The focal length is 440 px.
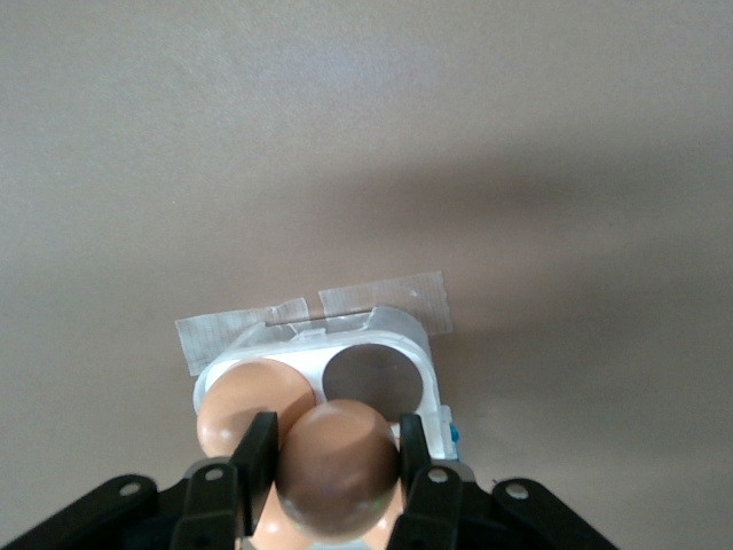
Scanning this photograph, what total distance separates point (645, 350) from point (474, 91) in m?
0.138

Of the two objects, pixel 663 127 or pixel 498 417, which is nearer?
pixel 663 127

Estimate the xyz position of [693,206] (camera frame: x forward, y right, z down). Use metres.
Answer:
(0.178, 0.132, -0.028)

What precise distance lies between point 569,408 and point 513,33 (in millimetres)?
167

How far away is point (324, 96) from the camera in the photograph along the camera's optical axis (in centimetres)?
17.6

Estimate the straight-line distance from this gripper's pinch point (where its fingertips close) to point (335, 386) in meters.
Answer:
0.023

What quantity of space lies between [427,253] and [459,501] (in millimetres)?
108

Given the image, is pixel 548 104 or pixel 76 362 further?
pixel 76 362

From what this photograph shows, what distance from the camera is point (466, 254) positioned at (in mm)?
192

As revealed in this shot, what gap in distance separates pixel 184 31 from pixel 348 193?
3.52 inches

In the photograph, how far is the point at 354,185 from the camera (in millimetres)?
186

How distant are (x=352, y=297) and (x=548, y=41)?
128 mm

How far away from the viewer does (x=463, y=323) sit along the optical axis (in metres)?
0.202

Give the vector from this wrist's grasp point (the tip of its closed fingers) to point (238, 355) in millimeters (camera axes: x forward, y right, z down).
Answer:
(15, -42, -28)

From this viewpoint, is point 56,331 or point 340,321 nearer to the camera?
point 340,321

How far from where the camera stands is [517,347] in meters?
0.204

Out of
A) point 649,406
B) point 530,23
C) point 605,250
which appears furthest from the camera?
point 649,406

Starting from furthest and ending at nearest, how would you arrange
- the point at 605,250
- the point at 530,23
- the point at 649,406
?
the point at 649,406 > the point at 605,250 > the point at 530,23

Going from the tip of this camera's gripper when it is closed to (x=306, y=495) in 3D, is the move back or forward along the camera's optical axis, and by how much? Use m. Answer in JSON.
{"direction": "back", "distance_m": 0.033}

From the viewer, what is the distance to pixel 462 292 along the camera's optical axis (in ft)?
0.648

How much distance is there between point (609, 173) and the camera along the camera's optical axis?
17.7 cm

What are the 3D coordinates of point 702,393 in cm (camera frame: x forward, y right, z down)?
(20.4, 15.5, 5.4)

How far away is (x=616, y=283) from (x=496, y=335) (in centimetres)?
5.6

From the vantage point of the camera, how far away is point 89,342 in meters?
0.221

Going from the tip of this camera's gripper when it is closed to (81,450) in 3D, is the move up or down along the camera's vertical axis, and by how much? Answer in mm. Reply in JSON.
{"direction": "down", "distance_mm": 37}

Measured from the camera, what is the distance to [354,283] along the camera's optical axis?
7.87 inches

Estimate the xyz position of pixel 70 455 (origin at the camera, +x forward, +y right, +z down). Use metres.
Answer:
(0.246, -0.168, 0.100)
